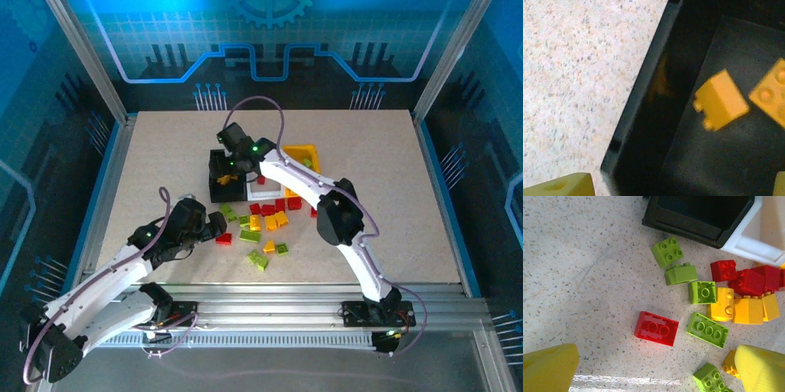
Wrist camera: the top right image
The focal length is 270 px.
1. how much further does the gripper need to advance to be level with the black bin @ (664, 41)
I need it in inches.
Approximately 3.1 inches.
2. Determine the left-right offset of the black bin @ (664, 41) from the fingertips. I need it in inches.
Left: 0.4 inches.
